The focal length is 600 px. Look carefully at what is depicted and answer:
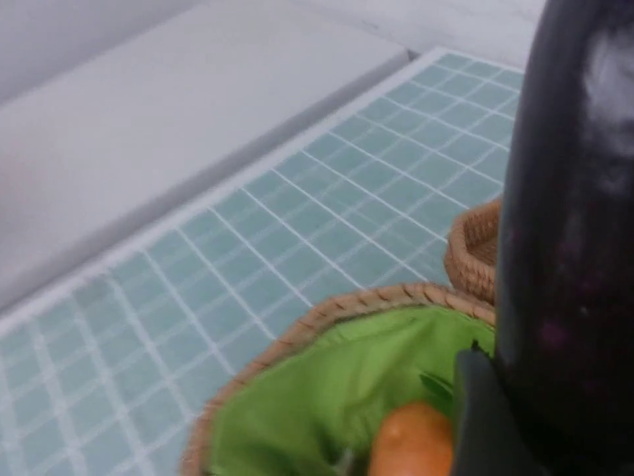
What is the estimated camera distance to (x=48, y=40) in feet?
3.14

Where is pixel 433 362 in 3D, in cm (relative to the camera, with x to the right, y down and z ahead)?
(6.2, 6.6, 31.3)

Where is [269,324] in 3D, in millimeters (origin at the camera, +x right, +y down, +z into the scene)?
(-41, 75, 518)

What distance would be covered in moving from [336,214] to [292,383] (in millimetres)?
316

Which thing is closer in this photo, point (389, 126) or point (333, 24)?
point (389, 126)

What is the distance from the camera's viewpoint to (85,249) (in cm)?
65.6

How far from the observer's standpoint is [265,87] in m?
0.81

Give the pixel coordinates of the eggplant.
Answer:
[623, 232]

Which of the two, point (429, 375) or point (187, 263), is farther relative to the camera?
point (187, 263)

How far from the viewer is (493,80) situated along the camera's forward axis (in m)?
0.70

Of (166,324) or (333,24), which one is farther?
(333,24)

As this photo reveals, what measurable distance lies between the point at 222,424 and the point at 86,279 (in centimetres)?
42.4

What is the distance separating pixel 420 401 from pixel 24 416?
0.38 m

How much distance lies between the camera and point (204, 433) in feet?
0.93

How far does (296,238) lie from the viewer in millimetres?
598

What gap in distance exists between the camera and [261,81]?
0.82m

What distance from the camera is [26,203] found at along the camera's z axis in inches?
29.02

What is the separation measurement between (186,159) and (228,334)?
0.27 m
